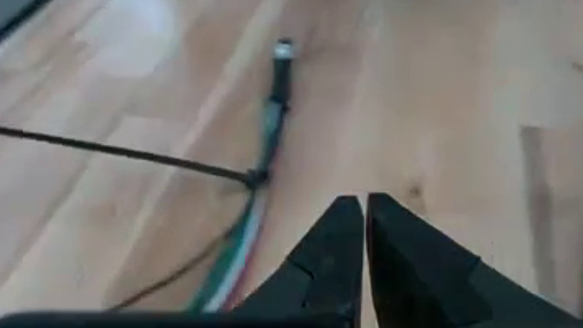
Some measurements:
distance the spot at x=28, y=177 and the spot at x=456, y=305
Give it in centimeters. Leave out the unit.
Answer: 27.7
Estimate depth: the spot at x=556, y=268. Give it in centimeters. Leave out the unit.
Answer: 21.3
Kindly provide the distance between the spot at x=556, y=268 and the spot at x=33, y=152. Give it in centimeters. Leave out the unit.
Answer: 27.2
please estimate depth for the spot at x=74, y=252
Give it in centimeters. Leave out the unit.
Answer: 24.8
